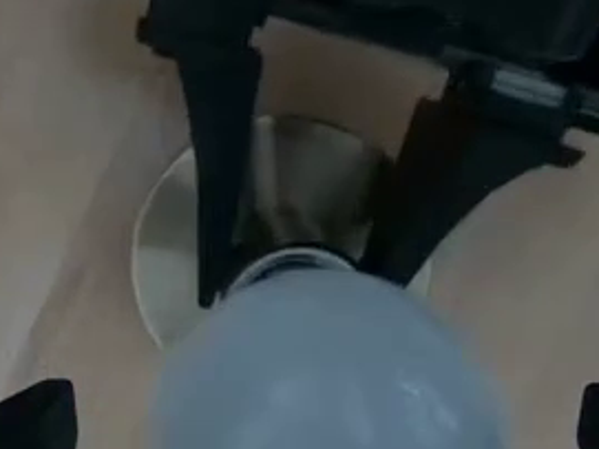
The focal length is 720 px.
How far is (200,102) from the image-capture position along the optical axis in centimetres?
17.5

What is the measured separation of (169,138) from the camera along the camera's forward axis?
24.6 cm

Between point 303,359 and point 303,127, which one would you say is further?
point 303,127

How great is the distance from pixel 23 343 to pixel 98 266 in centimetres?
3.8

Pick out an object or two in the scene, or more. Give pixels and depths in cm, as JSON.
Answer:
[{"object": "globe", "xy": [330, 447], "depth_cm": 10.1}]

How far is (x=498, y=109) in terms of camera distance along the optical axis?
0.176 m

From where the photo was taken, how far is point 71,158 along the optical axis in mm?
242

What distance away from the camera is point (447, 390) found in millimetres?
106

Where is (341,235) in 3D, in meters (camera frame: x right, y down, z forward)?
(0.012, 0.004, 0.216)

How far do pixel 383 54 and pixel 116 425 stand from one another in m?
0.161

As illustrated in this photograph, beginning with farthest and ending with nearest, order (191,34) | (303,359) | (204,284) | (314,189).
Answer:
1. (314,189)
2. (204,284)
3. (191,34)
4. (303,359)

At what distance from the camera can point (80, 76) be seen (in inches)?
9.47

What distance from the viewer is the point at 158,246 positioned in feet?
0.754

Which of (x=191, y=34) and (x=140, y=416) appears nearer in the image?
(x=191, y=34)

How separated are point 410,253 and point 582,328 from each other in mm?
110

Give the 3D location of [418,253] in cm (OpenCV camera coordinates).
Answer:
(3.2, 0.8, 19.7)

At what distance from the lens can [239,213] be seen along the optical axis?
7.51 inches

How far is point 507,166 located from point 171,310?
0.366ft
